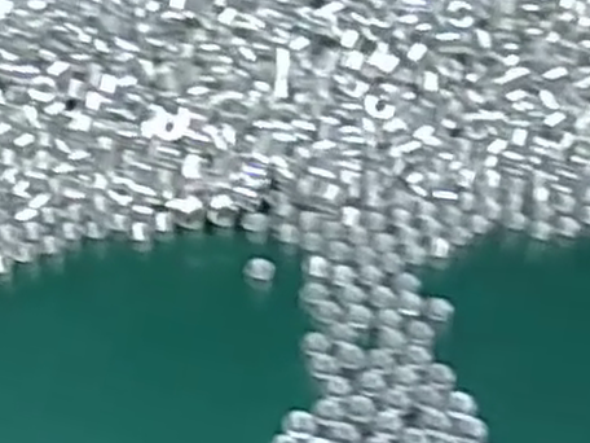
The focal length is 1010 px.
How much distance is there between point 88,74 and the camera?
1.661ft

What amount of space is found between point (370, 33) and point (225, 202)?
0.118 metres

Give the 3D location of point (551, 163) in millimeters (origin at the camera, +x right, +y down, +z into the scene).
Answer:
(120, -27, 489)

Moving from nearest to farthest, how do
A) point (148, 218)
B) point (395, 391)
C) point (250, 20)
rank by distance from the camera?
point (395, 391)
point (148, 218)
point (250, 20)

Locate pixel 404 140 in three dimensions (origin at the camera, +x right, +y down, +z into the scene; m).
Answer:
(0.052, -0.039, 0.491)

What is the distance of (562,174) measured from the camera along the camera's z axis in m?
0.486

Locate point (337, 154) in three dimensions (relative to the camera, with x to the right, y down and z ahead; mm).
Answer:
(20, -32, 486)

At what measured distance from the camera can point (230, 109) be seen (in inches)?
19.76

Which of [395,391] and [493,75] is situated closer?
[395,391]

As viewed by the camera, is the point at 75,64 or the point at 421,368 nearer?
the point at 421,368

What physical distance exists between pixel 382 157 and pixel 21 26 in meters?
0.197

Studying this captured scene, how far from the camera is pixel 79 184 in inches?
18.78

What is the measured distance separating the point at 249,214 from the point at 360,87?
0.289 feet

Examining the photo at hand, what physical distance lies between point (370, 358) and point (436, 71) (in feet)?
0.558

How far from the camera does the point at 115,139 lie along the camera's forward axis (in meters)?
0.487

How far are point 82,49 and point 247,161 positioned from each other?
0.107 metres

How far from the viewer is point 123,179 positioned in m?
0.478

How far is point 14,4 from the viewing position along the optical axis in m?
0.518

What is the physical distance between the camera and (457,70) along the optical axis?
511 mm

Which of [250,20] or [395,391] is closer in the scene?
[395,391]

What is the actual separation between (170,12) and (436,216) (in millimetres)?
172

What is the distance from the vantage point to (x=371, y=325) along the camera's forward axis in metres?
0.420

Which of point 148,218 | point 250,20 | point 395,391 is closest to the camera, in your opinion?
point 395,391
